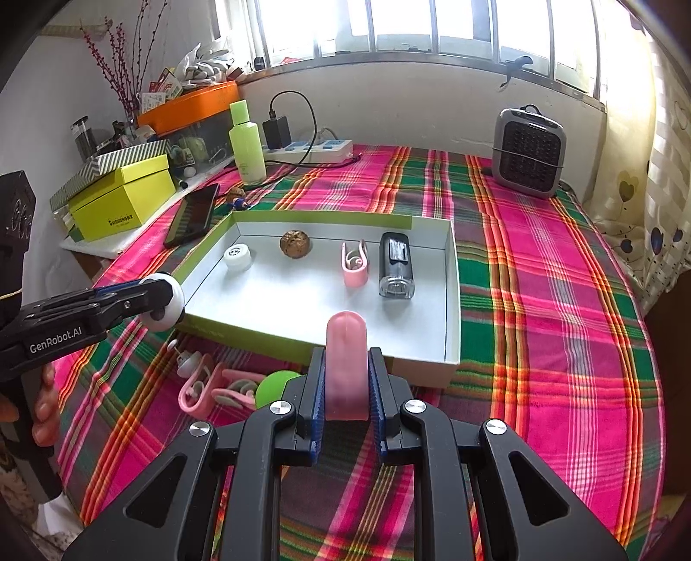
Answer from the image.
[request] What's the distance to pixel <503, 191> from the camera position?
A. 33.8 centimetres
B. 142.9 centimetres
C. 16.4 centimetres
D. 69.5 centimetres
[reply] A. 33.8 centimetres
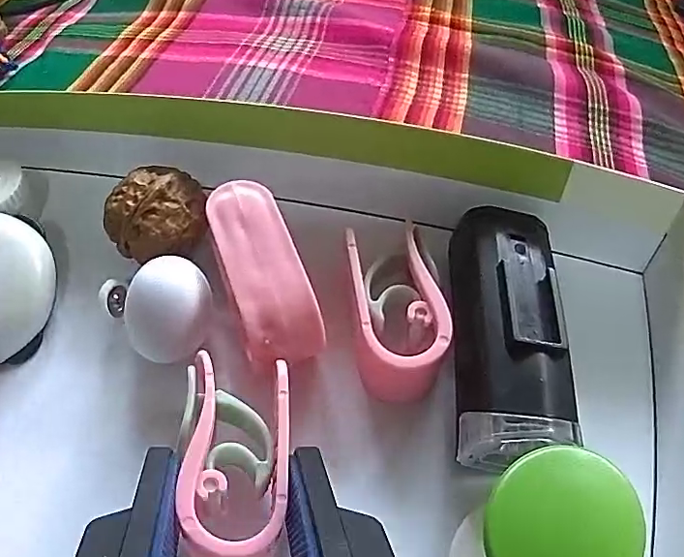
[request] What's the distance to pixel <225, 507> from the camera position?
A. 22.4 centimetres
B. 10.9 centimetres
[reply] B. 10.9 centimetres
